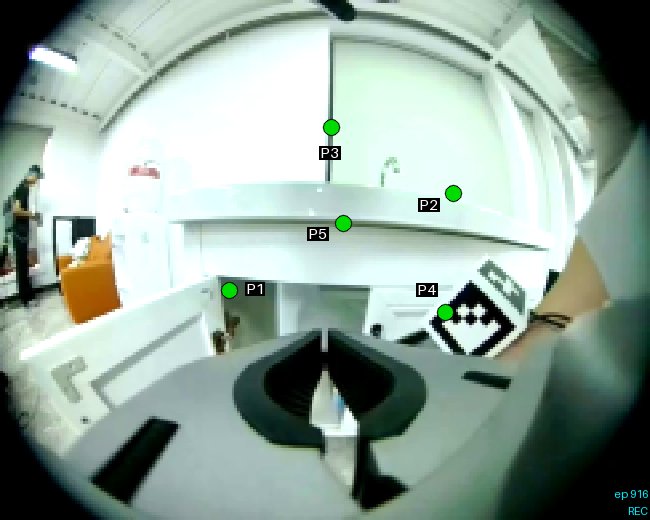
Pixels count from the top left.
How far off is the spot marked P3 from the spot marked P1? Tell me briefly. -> ~1.042 meters
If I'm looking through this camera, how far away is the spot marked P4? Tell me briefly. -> Somewhere near 0.111 meters.
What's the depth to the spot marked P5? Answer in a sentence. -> The spot marked P5 sits about 0.213 meters away.
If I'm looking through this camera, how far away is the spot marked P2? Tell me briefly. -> Maybe 0.790 meters.
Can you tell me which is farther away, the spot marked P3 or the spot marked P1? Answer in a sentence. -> It's the spot marked P3.
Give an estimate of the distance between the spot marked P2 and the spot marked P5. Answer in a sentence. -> I'd say 1.080 meters.
